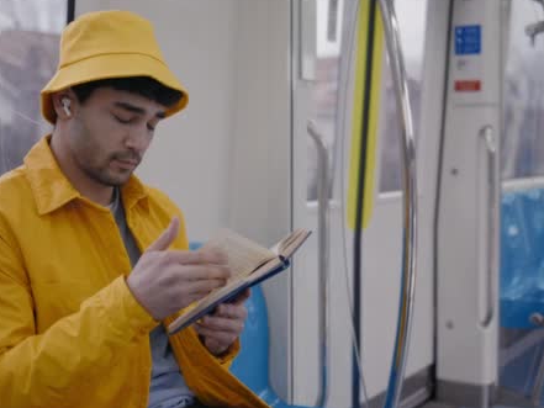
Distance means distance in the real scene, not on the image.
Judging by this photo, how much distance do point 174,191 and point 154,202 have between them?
0.76m

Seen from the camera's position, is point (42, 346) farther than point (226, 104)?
No

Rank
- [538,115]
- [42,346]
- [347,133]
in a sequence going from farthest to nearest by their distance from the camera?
1. [538,115]
2. [347,133]
3. [42,346]

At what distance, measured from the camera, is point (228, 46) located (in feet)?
9.54

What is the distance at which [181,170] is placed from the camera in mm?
2797

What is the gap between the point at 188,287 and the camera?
4.62ft

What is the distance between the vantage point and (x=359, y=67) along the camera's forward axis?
2801 millimetres

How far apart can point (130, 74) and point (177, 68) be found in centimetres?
113

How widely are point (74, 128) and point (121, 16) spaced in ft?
0.87

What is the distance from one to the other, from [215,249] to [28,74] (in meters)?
1.17

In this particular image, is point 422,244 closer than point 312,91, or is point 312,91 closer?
point 312,91

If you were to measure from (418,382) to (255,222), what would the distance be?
201 centimetres

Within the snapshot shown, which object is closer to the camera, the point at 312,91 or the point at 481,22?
the point at 312,91

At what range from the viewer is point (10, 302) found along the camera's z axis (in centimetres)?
148

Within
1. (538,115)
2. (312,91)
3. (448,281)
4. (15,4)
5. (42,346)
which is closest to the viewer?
(42,346)

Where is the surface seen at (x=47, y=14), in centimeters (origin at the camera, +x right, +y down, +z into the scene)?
(-68, -58, 240)

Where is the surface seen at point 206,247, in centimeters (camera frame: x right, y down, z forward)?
(-12, 8, 150)

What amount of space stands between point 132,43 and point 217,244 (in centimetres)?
50

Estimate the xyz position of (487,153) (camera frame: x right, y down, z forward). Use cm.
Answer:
(114, -27, 419)

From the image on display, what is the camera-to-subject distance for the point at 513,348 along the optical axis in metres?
5.10

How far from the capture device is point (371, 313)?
397 cm

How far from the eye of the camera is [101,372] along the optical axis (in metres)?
1.63

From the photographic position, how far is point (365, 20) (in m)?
2.76
